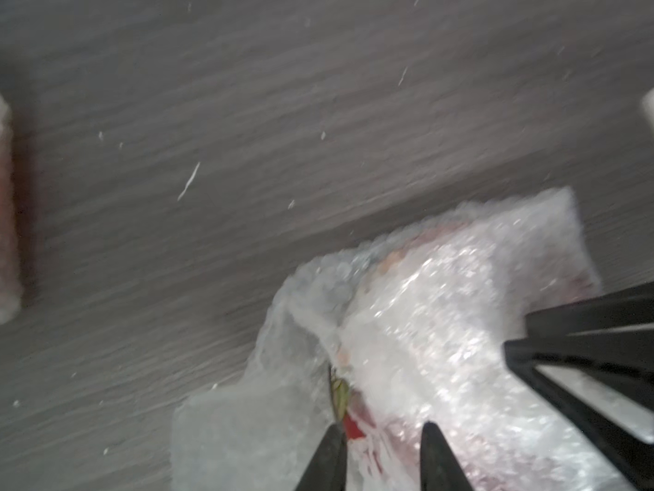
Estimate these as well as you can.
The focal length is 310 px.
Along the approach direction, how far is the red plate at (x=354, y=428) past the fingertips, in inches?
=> 1.7
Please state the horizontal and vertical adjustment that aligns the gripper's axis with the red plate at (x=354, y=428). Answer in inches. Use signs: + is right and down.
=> (-0.4, 1.8)
